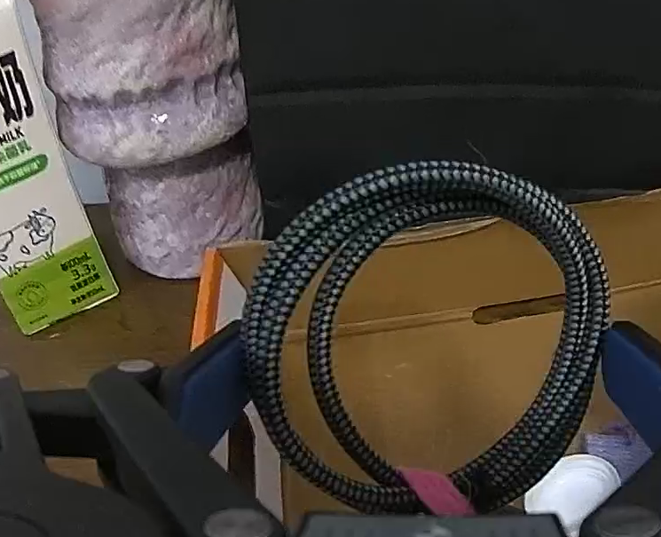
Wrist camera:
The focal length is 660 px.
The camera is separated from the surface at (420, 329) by 36.6 cm.
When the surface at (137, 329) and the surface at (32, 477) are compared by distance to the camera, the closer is the surface at (32, 477).
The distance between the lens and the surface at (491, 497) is 13.2 cm.
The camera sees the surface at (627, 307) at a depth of 35.5 cm.
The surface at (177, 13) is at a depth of 31.1 cm.
